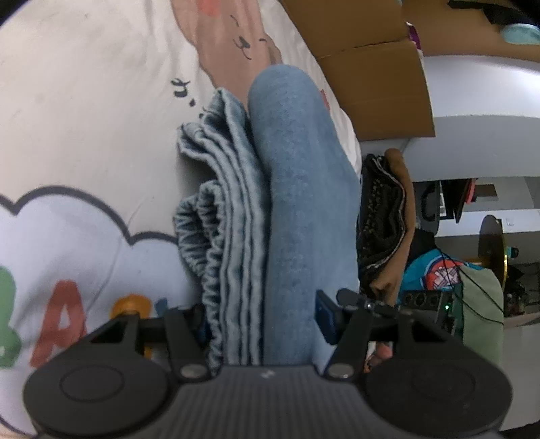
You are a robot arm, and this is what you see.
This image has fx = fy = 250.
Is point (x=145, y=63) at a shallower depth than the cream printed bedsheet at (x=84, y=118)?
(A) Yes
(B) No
B
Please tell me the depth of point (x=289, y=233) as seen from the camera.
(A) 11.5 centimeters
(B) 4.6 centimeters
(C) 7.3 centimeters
A
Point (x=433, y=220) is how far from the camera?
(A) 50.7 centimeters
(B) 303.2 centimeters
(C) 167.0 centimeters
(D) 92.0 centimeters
D
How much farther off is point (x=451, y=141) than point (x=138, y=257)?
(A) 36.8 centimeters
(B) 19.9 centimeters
A
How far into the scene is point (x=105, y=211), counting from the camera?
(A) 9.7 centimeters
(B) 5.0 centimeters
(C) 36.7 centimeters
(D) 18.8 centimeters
A
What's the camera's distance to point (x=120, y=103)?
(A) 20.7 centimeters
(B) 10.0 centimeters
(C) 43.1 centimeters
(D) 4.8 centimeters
B
